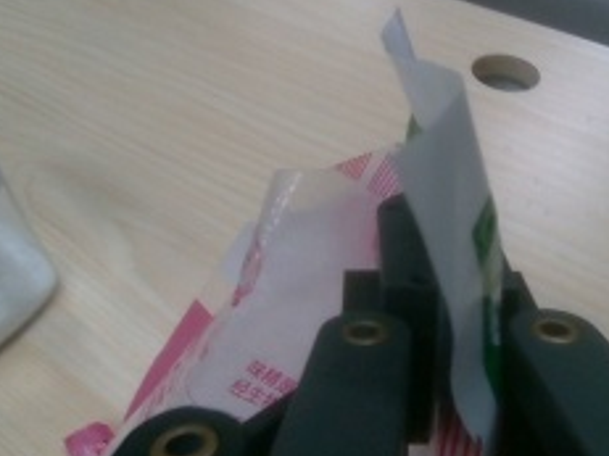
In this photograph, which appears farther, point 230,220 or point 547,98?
point 547,98

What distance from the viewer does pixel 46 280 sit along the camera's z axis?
277 mm

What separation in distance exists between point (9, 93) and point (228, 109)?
5.77 inches

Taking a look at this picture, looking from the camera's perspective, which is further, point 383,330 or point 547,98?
point 547,98

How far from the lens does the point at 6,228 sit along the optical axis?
0.806 feet

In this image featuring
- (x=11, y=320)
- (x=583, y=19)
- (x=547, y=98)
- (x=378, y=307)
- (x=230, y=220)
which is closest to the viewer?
(x=378, y=307)

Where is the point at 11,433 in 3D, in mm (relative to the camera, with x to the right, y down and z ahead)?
(-113, 80, 242)

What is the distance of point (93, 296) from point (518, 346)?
0.822ft

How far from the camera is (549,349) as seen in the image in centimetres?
6.6

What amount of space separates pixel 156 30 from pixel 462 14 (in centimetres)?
24.7

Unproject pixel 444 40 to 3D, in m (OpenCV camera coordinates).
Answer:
(0.110, -0.147, 0.434)

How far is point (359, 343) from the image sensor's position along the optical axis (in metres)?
0.070

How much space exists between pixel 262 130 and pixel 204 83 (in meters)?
0.068

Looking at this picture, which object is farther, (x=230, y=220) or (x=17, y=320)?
(x=230, y=220)

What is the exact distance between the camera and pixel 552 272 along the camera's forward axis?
280 mm

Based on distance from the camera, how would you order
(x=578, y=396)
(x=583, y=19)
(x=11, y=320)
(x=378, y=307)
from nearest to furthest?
(x=578, y=396) → (x=378, y=307) → (x=11, y=320) → (x=583, y=19)

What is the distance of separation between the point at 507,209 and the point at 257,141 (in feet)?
0.511

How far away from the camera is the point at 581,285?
274mm

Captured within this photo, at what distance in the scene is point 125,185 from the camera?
33.4cm

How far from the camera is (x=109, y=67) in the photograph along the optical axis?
416 millimetres

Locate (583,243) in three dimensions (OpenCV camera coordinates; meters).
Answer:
(0.149, 0.009, 0.292)

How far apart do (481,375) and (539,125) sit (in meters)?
0.331

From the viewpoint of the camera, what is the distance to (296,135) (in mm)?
359
